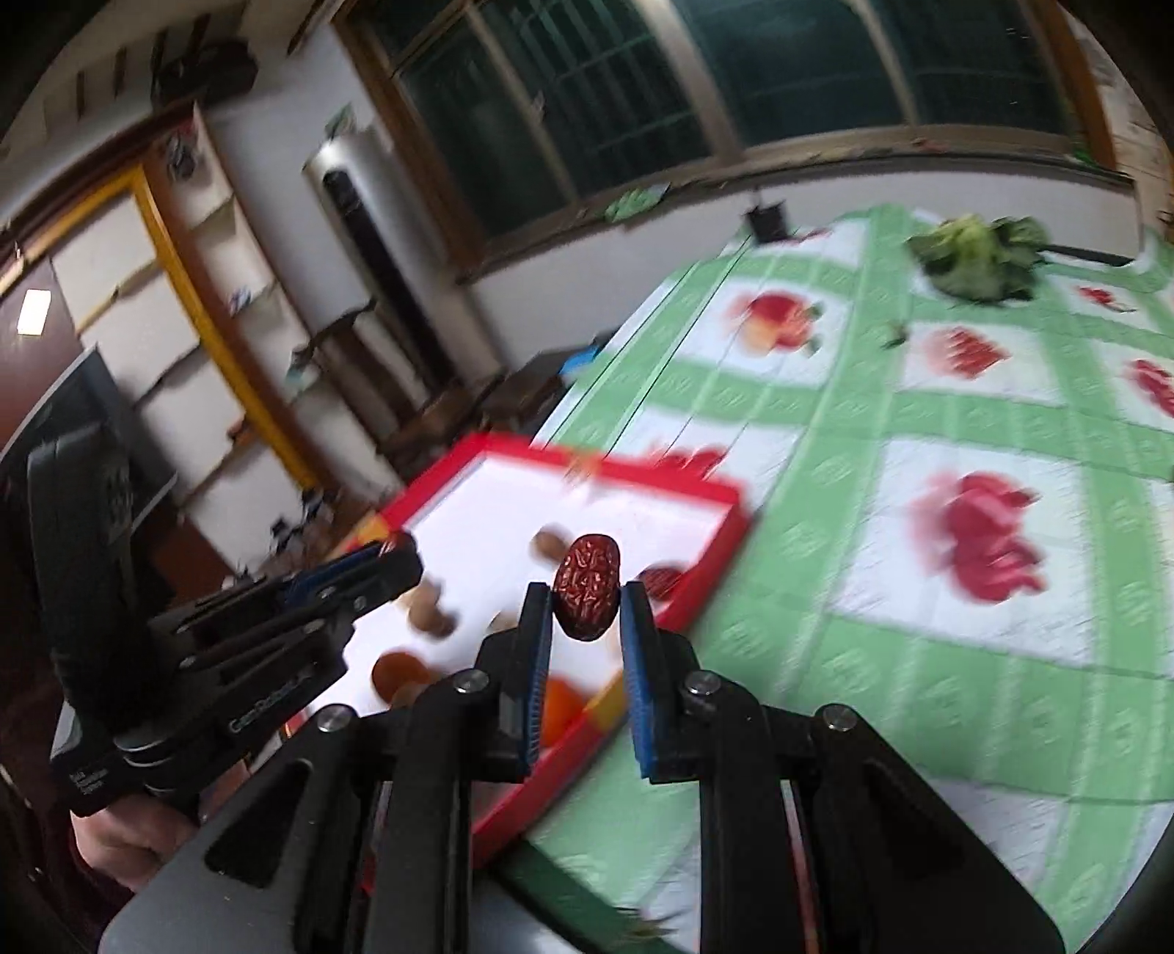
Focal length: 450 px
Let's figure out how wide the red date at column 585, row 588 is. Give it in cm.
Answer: Around 1.8cm.
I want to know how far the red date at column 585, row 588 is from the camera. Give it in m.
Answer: Around 0.122m.
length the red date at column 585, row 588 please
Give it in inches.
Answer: Around 1.2in.
